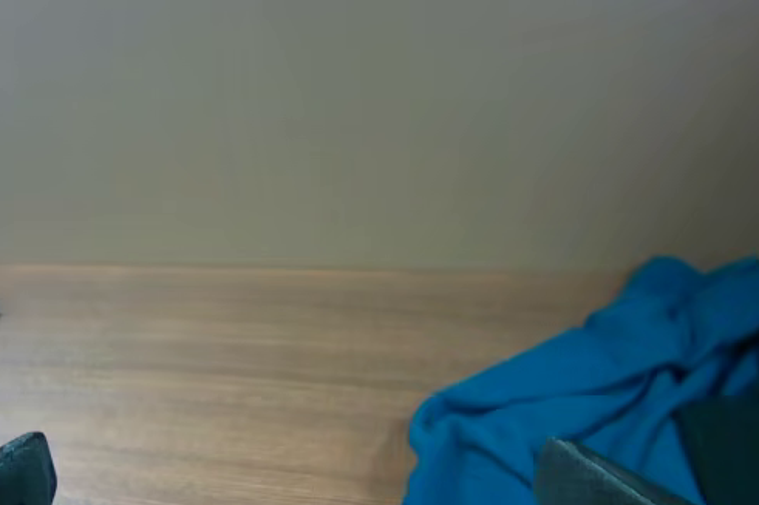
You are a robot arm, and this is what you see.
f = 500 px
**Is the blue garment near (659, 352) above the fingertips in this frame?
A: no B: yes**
B

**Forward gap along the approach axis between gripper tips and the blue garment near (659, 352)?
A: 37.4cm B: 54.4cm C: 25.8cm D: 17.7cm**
C

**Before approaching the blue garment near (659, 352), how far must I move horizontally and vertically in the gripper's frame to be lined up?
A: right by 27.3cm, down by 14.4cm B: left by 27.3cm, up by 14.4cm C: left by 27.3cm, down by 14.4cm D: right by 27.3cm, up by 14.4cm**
A

